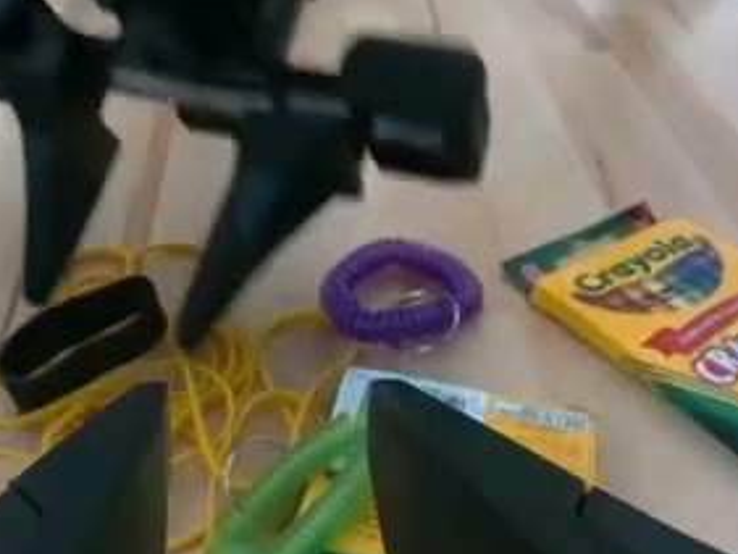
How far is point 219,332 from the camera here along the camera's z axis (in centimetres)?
28.4

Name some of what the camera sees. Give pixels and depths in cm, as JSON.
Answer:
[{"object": "green coil", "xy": [287, 492], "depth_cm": 22.3}]

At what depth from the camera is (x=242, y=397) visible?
262 mm

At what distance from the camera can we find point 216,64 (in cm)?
26.0

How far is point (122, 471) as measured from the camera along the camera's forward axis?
0.07 metres

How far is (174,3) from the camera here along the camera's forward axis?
0.805 ft

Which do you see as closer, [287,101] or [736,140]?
[287,101]

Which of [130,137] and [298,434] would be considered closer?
[298,434]

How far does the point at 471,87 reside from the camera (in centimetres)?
23.3

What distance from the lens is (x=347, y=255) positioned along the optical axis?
0.31 meters

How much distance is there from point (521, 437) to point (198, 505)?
90 millimetres

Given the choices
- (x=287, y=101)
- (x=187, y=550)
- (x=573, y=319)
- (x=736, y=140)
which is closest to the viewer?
(x=187, y=550)

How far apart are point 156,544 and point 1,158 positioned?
1.083 feet

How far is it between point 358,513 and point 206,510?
1.68 inches

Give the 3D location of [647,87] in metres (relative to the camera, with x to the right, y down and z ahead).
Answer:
(0.129, -0.091, 0.438)

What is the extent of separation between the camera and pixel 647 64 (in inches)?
18.10

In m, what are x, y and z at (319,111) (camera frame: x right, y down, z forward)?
(-0.015, -0.047, 0.241)

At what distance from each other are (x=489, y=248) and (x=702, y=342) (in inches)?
3.18
